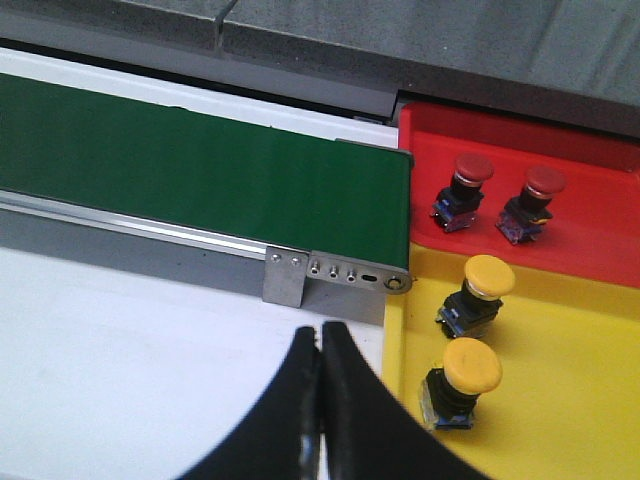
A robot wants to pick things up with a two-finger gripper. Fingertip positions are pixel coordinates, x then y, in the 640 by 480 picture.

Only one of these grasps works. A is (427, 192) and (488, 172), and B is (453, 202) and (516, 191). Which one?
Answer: A

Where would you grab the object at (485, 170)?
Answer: [[436, 177], [493, 198]]

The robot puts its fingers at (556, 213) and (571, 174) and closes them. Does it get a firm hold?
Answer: No

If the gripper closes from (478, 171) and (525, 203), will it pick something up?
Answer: No

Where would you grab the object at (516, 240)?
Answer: [[504, 187], [563, 214]]

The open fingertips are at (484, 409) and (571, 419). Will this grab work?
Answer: No

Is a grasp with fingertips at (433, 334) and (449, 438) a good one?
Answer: Yes

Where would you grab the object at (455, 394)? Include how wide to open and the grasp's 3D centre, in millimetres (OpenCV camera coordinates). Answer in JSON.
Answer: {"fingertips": [[416, 380], [501, 387]], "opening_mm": 58, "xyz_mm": [96, 105, 334]}

